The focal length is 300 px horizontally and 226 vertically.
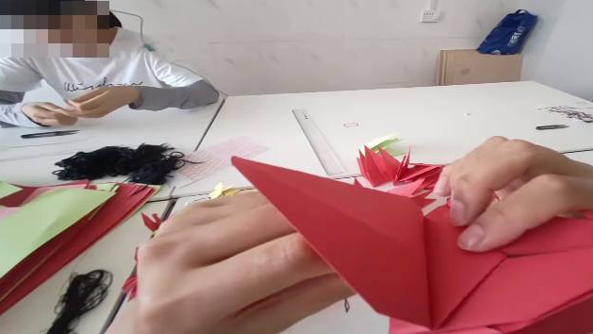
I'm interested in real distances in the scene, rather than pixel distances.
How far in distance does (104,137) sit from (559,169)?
0.976 m

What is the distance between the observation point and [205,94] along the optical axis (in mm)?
1001

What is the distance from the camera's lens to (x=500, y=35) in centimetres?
163.9

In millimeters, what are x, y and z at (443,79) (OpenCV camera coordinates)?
(1074, -846, 1933)

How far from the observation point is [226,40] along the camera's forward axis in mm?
1895

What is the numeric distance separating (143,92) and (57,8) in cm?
30.2

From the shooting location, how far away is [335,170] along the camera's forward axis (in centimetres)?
61.9

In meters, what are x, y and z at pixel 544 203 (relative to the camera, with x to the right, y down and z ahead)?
(0.088, 0.019, 0.093)

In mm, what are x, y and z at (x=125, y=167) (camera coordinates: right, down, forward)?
(-308, -8, 675)

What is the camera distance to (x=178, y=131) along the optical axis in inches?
34.41

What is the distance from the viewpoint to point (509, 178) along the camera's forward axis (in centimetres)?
10.8

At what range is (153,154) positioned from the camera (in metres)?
0.705

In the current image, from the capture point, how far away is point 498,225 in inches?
3.96

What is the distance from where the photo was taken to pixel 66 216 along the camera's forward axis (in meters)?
0.539
